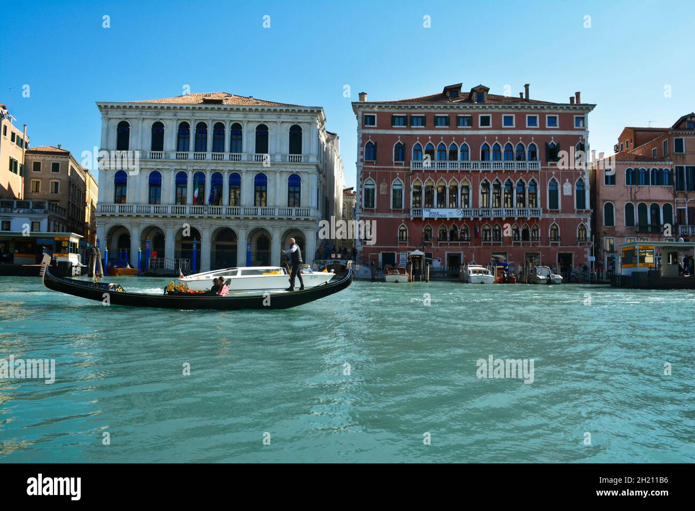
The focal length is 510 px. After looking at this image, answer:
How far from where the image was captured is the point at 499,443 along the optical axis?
12.1 ft

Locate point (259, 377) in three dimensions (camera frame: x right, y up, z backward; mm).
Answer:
(-949, -1310, -5504)

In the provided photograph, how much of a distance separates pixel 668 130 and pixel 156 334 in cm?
3540

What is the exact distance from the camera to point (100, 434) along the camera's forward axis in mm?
3777

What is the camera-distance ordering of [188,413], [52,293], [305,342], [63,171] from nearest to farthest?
[188,413] < [305,342] < [52,293] < [63,171]

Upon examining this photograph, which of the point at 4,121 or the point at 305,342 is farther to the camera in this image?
the point at 4,121

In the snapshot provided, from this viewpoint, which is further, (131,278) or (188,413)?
(131,278)

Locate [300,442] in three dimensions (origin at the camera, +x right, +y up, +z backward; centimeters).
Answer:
(-33, -134, -367)

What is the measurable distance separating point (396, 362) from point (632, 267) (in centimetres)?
2277

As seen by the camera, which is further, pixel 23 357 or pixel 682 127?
pixel 682 127

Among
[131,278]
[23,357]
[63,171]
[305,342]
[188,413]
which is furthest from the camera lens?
[63,171]

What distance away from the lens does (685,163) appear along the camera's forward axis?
102ft

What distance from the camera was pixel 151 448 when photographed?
3.53 meters

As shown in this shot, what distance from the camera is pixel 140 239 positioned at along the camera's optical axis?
30125 mm

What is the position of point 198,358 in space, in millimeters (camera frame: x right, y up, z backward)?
(-1867, -1293, -6414)

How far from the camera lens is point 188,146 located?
30.7 m

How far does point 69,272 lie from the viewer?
26.9 meters

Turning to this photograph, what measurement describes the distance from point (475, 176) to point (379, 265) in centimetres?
782

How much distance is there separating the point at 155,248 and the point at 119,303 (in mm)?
21803

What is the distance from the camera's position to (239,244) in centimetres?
3014

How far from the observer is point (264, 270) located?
15547 mm

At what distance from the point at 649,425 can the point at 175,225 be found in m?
29.0

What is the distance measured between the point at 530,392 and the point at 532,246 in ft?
89.3
